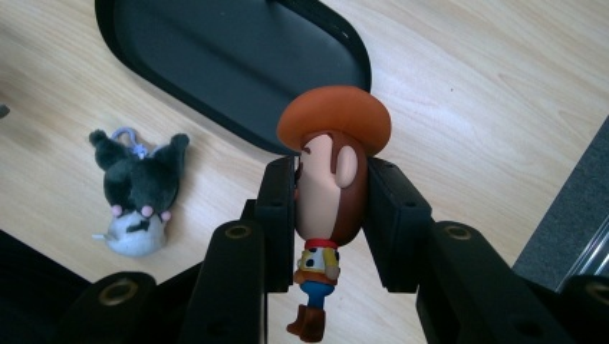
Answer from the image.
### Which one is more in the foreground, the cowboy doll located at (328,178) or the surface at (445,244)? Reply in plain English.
Out of the cowboy doll located at (328,178) and the surface at (445,244), closest to the camera is the surface at (445,244).

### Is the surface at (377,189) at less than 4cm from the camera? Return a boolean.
False

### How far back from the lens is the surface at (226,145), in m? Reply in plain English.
The range from the camera to the surface at (226,145) is 0.341m.

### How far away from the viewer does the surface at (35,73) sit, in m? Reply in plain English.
From where the picture was taken, the surface at (35,73) is about 0.343m away.

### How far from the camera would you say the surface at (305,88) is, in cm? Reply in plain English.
Looking through the camera, the surface at (305,88) is about 33.3cm away.

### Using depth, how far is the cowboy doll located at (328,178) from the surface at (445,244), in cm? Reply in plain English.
A straight line from the cowboy doll located at (328,178) to the surface at (445,244) would be 3.8cm long.

